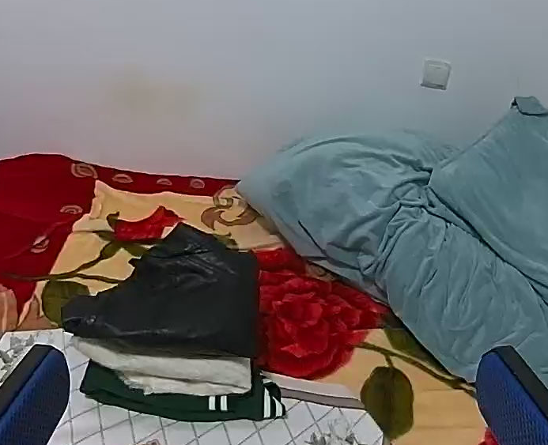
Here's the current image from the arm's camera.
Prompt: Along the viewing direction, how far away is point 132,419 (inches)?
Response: 30.8

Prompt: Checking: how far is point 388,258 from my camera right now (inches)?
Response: 39.9

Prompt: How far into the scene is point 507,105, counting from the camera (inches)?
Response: 53.5

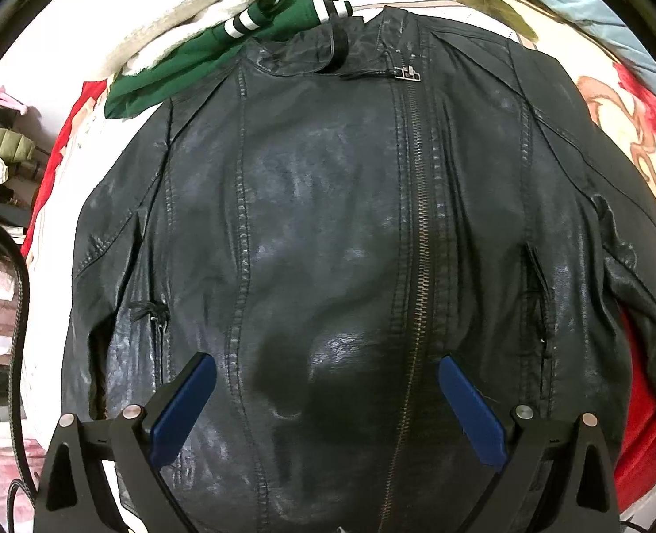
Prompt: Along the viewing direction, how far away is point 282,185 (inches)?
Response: 6.7

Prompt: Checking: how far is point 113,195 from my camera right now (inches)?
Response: 8.7

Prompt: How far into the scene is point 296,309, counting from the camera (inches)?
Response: 6.0

